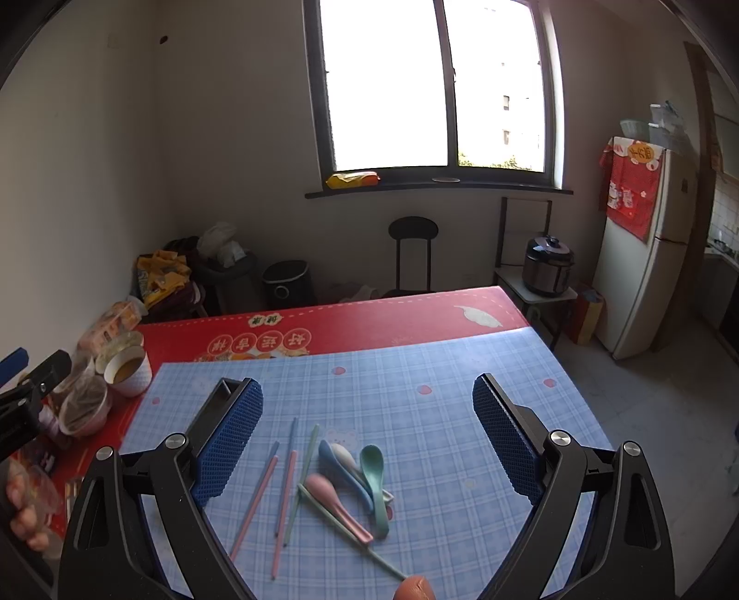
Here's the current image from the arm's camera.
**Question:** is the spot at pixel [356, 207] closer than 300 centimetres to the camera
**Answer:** Yes.

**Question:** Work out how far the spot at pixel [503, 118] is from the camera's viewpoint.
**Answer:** 124.4 centimetres.

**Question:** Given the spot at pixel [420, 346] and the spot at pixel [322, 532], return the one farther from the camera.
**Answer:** The spot at pixel [420, 346].

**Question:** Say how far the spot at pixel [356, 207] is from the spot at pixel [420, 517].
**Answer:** 130.4 centimetres.

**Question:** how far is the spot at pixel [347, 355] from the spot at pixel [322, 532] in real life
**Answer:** 38.5 centimetres.

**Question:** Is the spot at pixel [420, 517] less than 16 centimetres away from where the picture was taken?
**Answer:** No.

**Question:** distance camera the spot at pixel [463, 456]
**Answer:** 39.2 centimetres.

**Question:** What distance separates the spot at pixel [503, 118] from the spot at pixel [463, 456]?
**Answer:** 170.6 centimetres.

